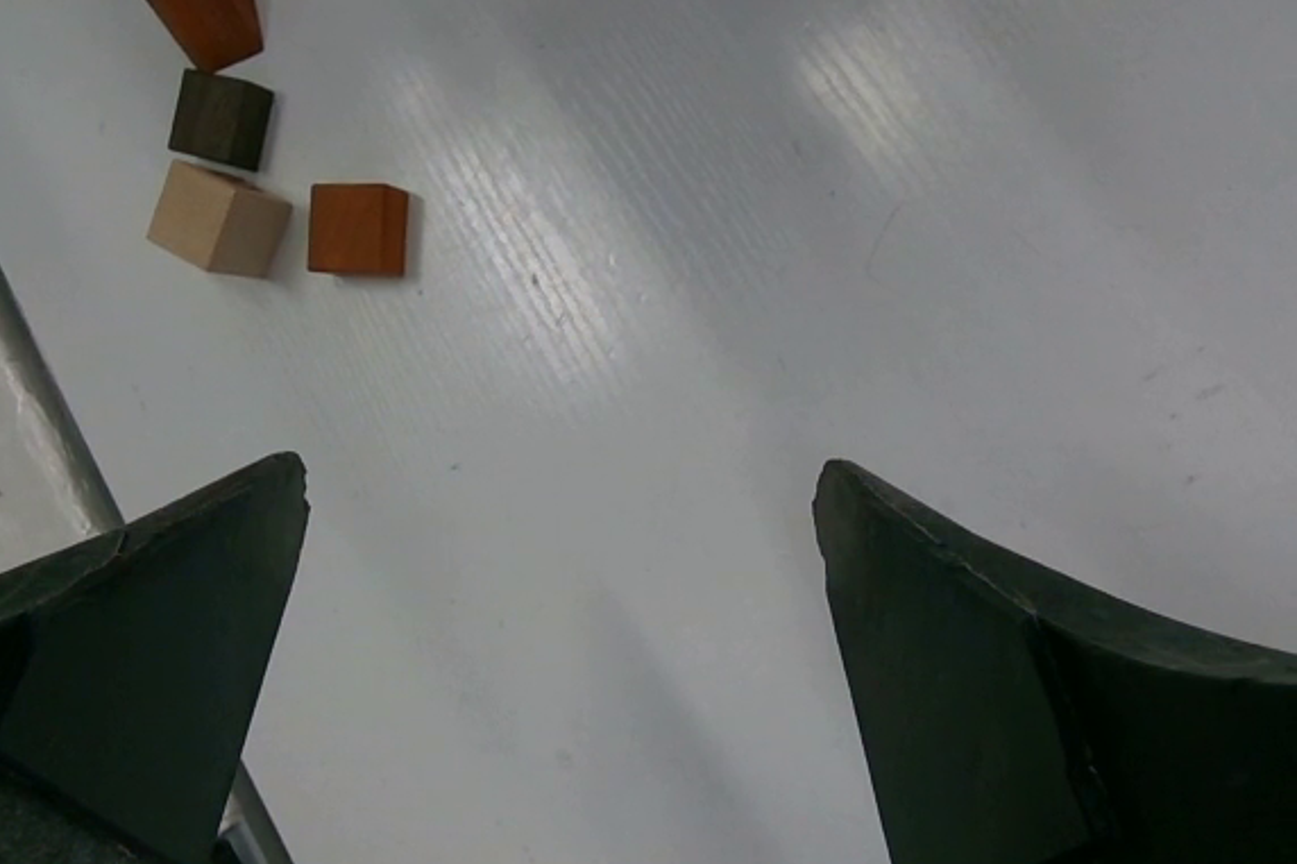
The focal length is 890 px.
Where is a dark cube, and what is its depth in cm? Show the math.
Pixel: (221, 121)
Edge pixels: (178, 110), (266, 130)
Apparent span = sqrt((266 - 178)^2 + (130 - 110)^2) = 90 px
Actual span ≈ 3.2 cm
Distance = focal length * actual span / apparent span = 890 * 3.2 / 90 = 31.6 cm
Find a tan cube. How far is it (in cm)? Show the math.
Pixel: (216, 218)
Edge pixels: (205, 267), (235, 177)
Apparent span = sqrt((235 - 205)^2 + (267 - 177)^2) = 95 px
Actual span ≈ 3.2 cm
Distance = focal length * actual span / apparent span = 890 * 3.2 / 95 = 30.0 cm
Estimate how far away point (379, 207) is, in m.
0.291
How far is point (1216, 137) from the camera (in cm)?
22.6
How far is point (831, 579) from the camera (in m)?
0.139
